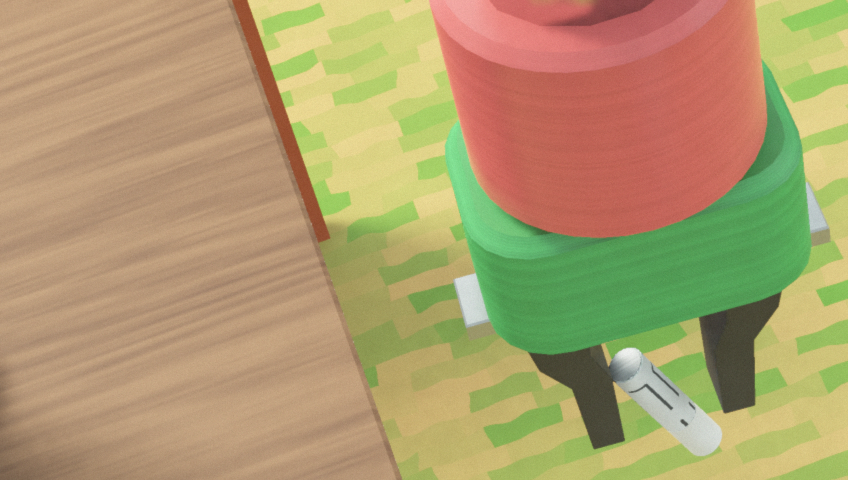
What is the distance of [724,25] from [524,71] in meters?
0.044

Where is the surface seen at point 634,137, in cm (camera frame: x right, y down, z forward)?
(4.5, -2.2, 46.2)

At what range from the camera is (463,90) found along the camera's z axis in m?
0.474

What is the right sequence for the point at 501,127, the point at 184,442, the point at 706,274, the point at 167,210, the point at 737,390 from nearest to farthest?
the point at 501,127 → the point at 706,274 → the point at 737,390 → the point at 184,442 → the point at 167,210

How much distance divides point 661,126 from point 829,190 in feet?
4.366

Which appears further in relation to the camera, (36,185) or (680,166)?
(36,185)

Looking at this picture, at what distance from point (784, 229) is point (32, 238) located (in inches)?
17.28

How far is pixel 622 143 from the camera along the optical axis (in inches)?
18.21

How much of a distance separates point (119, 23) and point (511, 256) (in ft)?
1.543

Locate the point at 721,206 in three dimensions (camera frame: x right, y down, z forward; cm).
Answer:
(6.8, -0.8, 49.2)

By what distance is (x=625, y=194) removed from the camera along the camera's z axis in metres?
0.474

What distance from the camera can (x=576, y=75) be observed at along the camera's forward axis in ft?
1.471

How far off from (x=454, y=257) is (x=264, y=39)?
0.309m

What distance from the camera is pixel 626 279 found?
0.502m

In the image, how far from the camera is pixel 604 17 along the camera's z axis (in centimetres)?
45.1

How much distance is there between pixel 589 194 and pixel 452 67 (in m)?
0.041

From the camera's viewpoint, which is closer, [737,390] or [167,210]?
[737,390]

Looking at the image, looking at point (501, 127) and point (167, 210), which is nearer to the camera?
point (501, 127)

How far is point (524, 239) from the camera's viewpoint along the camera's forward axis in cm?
49.3

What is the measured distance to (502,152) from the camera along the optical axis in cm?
47.7

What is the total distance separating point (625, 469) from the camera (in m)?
1.648

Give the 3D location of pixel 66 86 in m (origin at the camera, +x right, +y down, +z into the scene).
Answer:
(-0.151, -0.065, 0.914)

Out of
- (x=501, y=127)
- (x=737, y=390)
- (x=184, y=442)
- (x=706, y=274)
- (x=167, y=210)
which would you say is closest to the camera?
(x=501, y=127)
